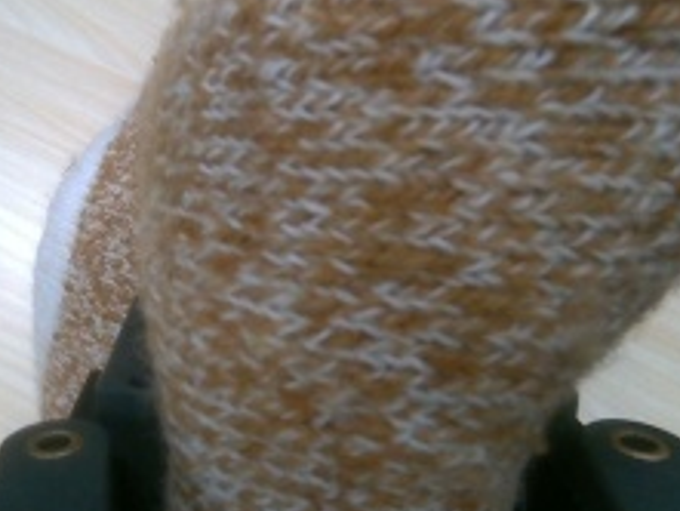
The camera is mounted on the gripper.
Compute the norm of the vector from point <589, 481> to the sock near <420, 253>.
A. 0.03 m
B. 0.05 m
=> A. 0.03 m
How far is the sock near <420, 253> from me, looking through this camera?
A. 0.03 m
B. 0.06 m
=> B. 0.06 m
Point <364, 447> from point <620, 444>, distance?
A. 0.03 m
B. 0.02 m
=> A. 0.03 m
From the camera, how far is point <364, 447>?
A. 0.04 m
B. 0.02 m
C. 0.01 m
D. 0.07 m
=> D. 0.07 m
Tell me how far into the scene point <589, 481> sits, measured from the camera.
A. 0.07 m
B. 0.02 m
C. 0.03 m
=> A. 0.07 m
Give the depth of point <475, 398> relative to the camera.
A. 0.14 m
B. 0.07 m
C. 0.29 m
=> B. 0.07 m
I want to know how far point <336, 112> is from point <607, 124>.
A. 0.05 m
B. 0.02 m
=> B. 0.02 m
